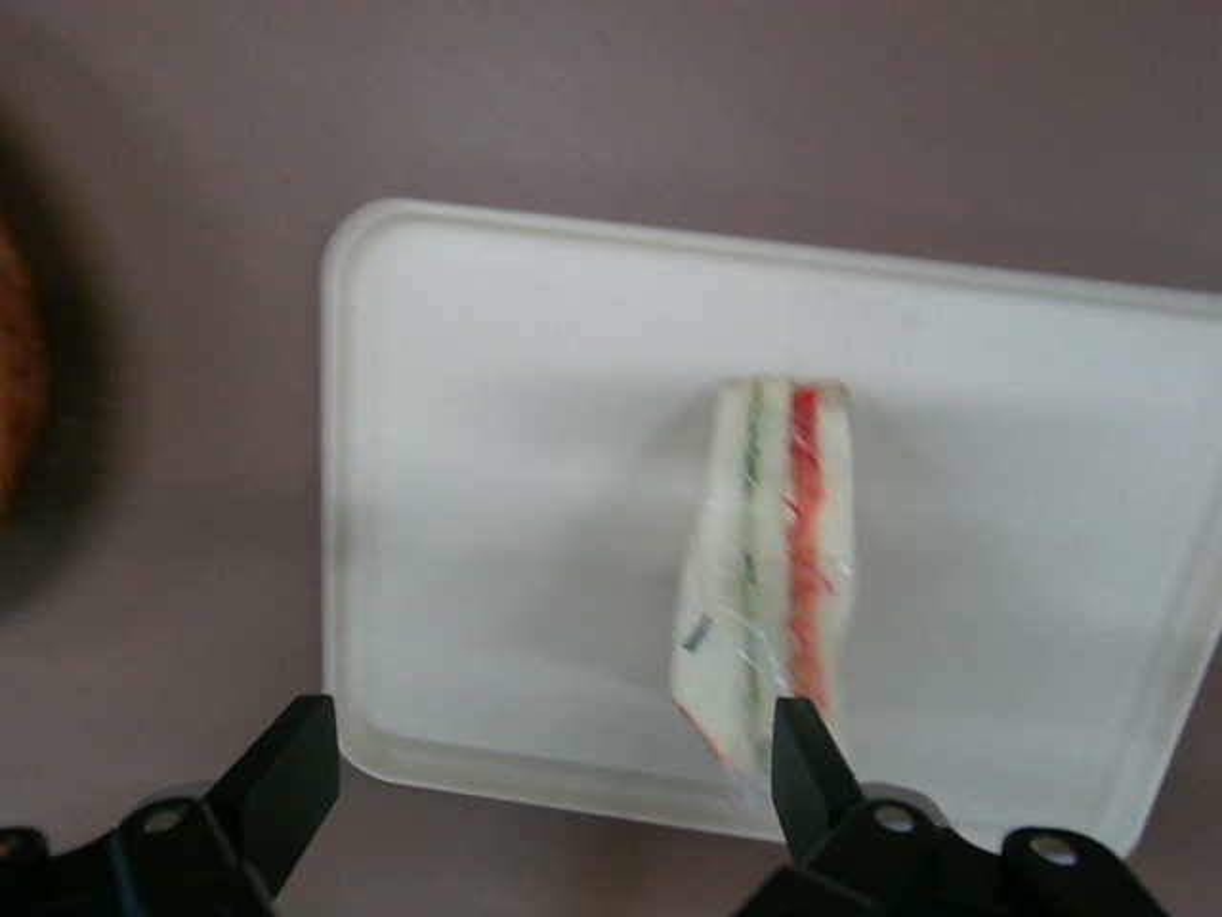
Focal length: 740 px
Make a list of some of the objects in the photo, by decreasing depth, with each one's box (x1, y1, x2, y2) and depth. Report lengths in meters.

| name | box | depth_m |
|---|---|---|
| white plastic tray | [323, 201, 1222, 852] | 0.311 |
| brown round object | [0, 224, 48, 512] | 0.276 |
| wrapped sandwich | [672, 378, 853, 778] | 0.254 |

